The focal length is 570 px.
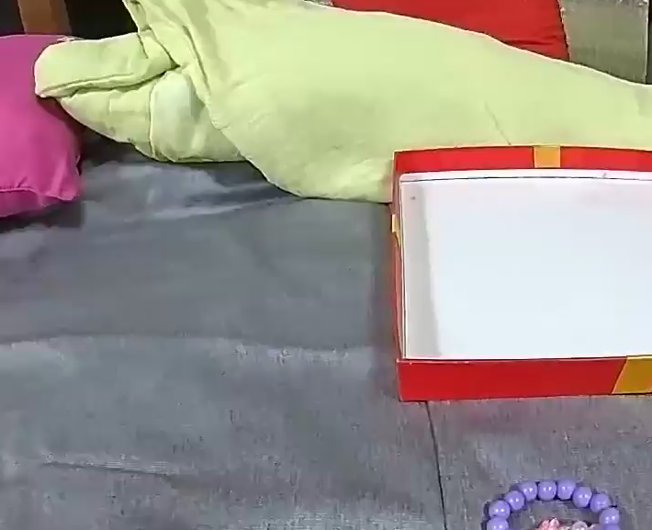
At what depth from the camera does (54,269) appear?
18.40 inches

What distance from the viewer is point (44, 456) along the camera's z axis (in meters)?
0.263

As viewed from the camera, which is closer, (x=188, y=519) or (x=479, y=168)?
(x=188, y=519)

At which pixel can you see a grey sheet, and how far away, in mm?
(79, 411), 295 mm

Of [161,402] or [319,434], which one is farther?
[161,402]

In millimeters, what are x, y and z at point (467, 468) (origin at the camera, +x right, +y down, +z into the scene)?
(68, 92, 245)

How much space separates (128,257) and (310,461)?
0.286 m

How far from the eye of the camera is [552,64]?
0.508 meters

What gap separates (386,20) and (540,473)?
0.443 metres

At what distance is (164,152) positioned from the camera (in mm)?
534

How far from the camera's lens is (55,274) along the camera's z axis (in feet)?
1.505

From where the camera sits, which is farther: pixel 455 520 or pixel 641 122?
pixel 641 122

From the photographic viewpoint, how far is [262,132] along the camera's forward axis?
486mm

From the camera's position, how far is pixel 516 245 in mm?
415

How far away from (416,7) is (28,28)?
0.663 meters

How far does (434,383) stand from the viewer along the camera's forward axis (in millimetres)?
283

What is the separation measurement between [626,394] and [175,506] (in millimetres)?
245

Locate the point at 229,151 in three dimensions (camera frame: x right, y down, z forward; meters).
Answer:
(-0.088, -0.109, 0.521)
